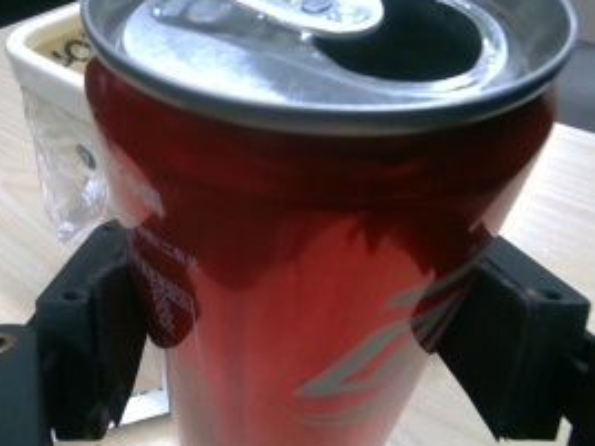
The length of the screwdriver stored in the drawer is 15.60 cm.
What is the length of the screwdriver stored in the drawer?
The screwdriver is 15.60 cm long.

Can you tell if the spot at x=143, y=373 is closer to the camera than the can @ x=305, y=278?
no

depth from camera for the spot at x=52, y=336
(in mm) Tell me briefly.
It's roughly 66mm from the lens.

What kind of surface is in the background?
It is a light-coloured table with a wood-grain look.

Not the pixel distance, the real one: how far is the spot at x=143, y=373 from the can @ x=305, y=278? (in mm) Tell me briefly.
My estimate is 231mm.

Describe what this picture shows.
A close-up of an opened red drink can with a silver top sits between two black gripper fingers, with a cream-coloured object and some clear plastic behind it on the left.

